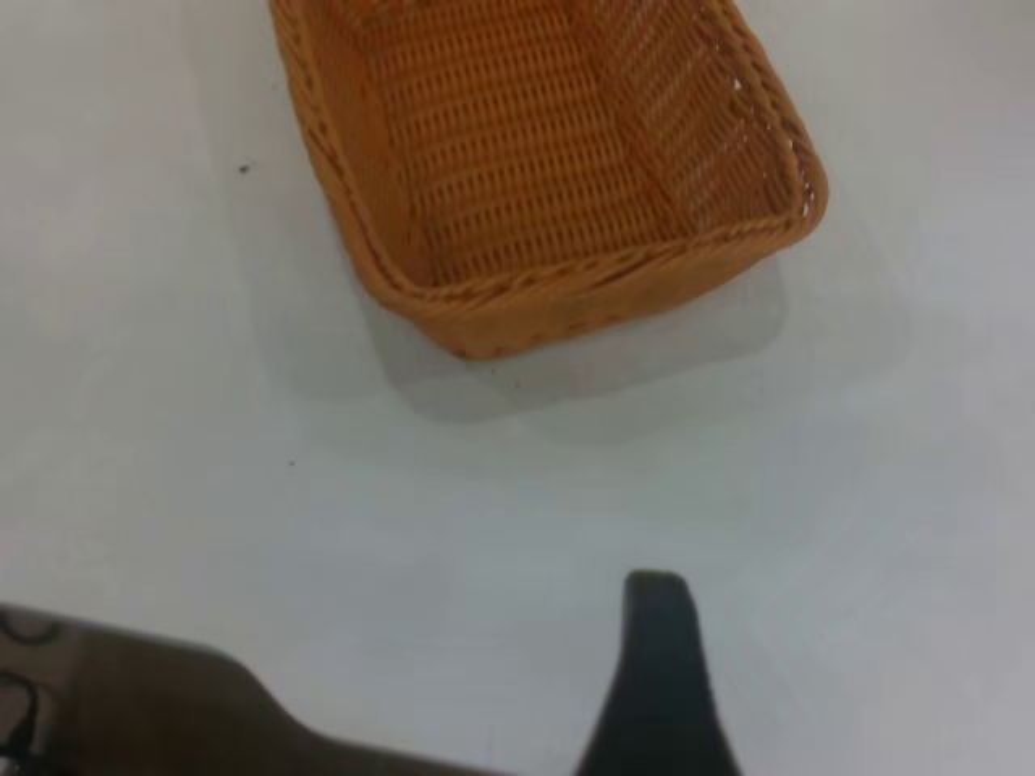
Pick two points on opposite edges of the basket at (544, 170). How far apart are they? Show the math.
Real span ~ 21.1 cm
Edges: (319, 179), (823, 179)
Span in the image = 823 - 319 = 504 px
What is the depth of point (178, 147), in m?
0.53
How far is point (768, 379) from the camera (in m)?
0.48
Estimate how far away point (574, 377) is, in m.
0.48
